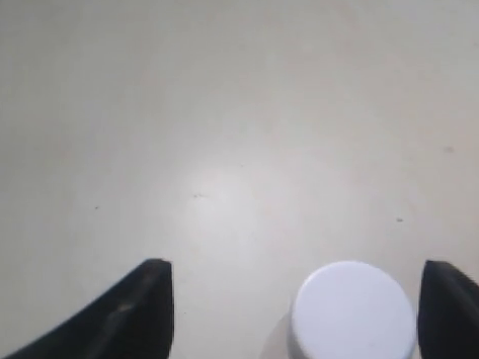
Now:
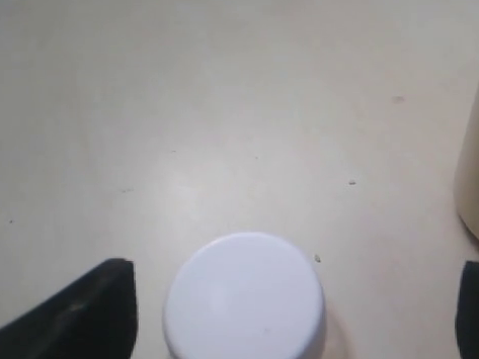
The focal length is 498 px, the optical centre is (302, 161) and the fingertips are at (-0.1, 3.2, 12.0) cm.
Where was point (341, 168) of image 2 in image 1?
[390, 205]
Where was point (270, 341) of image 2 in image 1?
[372, 353]
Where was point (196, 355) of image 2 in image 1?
[317, 352]
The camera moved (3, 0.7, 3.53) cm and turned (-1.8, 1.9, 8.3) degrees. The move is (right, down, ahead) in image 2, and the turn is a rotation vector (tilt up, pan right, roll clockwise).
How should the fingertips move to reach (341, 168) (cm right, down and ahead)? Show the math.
In image 1: (390, 205)
Lens distortion: small
With the camera's turn undone = (390, 205) rotated by (1.8, -1.9, -8.3) degrees = (377, 177)
Parallax in x = 377 - 341 = 36 px
Pixels from centre = 377 - 302 = 75 px
Depth = (focal length · move right - pixels from centre · move ahead) / parallax = (498 · 3 - 75 · 3.53) / 36 = (1494 - 264.75) / 36 = 1229.25 / 36 = 34.1 cm
Right of the camera = (x - centre x) · depth / focal length = (341 - 302) · 34.1 / 498 = 2.7 cm
Down from the camera = (y - centre y) · depth / focal length = (168 - 161) · 34.1 / 498 = 0.5 cm
Offset = (right, down, depth) - fingertips = (2.7, 0.5, 34.1) - (-0.1, 3.2, 12.0) = (2.8, -2.7, 22.1) cm
Between the fingers? no
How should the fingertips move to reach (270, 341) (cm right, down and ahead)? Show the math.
In image 1: (372, 353)
Lens distortion: small
With the camera's turn undone = (372, 353) rotated by (1.8, -1.9, -8.3) degrees = (380, 324)
Parallax in x = 380 - 270 = 110 px
Pixels from centre = 380 - 302 = 78 px
Depth = (focal length · move right - pixels from centre · move ahead) / parallax = (498 · 3 - 78 · 3.53) / 110 = (1494 - 275.34) / 110 = 1218.66 / 110 = 11.1 cm
Right of the camera = (x - centre x) · depth / focal length = (270 - 302) · 11.1 / 498 = -0.7 cm
Down from the camera = (y - centre y) · depth / focal length = (341 - 161) · 11.1 / 498 = 4.0 cm
Offset = (right, down, depth) - fingertips = (-0.7, 4.0, 11.1) - (-0.1, 3.2, 12.0) = (-0.6, 0.8, -0.9) cm
Between the fingers? yes
